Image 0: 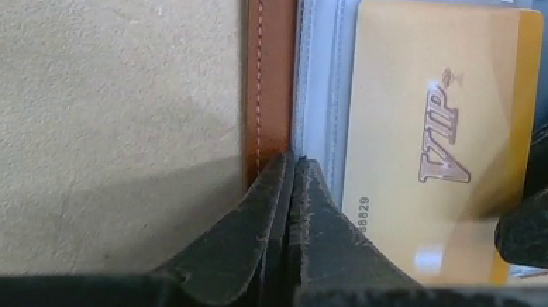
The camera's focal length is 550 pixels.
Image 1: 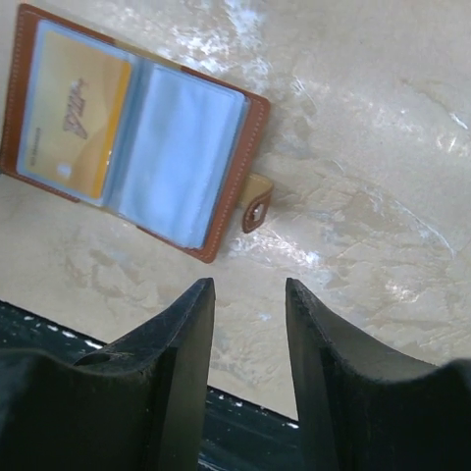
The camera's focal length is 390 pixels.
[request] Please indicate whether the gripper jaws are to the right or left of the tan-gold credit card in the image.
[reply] right
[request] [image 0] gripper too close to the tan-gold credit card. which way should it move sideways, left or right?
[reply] left
